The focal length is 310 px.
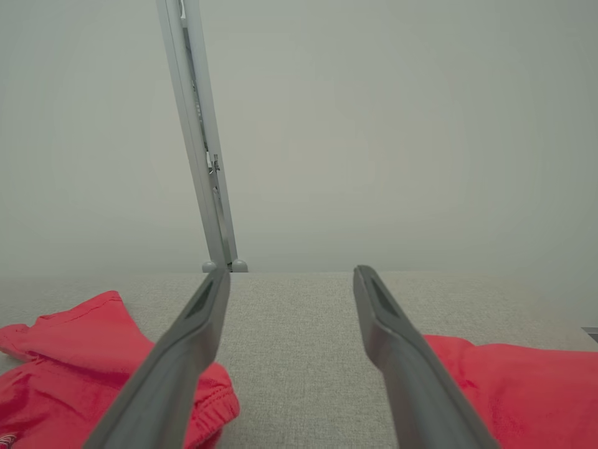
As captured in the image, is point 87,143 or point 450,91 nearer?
point 450,91

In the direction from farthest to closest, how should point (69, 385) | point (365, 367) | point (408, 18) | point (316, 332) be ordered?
1. point (408, 18)
2. point (316, 332)
3. point (365, 367)
4. point (69, 385)

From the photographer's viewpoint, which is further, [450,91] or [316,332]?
[450,91]

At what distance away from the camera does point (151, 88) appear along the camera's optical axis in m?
0.622

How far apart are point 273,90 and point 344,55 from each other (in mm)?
149

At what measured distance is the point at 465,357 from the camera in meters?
0.270

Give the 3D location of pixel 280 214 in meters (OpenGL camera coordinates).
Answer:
(-0.044, 0.023, -0.721)

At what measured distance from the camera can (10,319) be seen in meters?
0.372

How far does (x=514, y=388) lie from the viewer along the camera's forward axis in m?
0.234

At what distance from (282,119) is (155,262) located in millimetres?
494

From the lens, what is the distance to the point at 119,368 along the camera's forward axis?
0.218m

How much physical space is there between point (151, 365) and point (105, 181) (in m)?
0.786

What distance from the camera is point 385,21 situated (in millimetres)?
548

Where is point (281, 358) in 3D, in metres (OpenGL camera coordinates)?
(-0.017, -0.131, -0.299)

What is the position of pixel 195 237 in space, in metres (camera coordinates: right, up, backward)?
(-0.257, -0.034, -0.758)

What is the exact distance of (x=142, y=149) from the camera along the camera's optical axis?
67.5cm

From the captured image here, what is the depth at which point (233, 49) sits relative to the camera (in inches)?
23.15

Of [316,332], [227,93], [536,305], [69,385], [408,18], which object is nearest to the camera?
[69,385]

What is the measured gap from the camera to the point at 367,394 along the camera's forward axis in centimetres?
26.1

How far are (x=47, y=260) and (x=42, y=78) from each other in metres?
0.486

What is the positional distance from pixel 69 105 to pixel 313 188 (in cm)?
56.6

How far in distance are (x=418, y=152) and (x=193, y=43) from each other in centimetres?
49.6

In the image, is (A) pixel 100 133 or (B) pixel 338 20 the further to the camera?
(A) pixel 100 133
